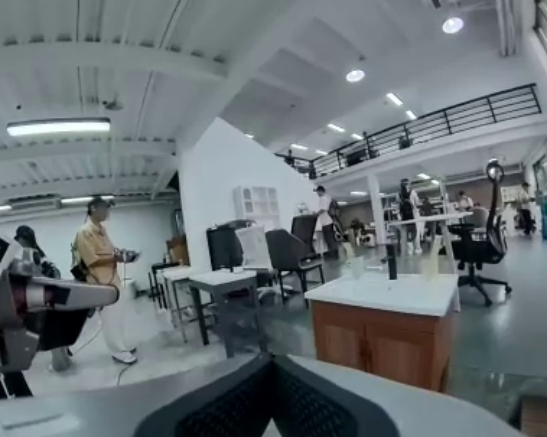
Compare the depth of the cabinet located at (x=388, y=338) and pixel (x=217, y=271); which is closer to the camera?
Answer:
cabinet located at (x=388, y=338)
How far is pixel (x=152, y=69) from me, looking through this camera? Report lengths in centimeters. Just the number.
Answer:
161.7
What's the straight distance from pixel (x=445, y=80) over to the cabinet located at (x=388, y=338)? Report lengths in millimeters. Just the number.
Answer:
7365
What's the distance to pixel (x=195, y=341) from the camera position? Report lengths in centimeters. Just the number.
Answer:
216.1
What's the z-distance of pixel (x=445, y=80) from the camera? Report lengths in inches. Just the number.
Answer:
187.0
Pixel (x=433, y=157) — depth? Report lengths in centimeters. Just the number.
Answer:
510.7
